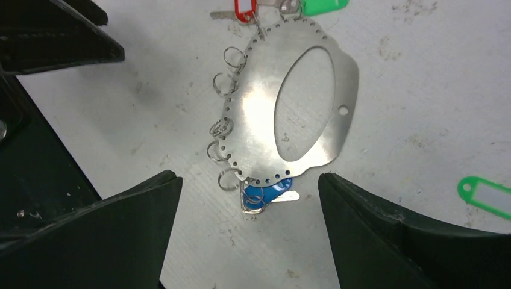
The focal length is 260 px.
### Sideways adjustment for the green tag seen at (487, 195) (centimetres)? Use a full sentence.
The side offset from the fingertips to the green tag seen at (487, 195) works out to 18.5 cm to the right.

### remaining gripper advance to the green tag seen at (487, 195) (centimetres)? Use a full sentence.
Looking down the gripper's axis, the fingertips are behind the green tag seen at (487, 195) by 1.6 cm.

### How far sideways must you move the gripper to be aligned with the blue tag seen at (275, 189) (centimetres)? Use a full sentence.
For the fingers to line up with the blue tag seen at (275, 189), the hand should shift 2.3 cm to the right.

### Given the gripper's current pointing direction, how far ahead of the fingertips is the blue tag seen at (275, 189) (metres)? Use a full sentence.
Looking down the gripper's axis, the fingertips are behind the blue tag seen at (275, 189) by 0.037 m.

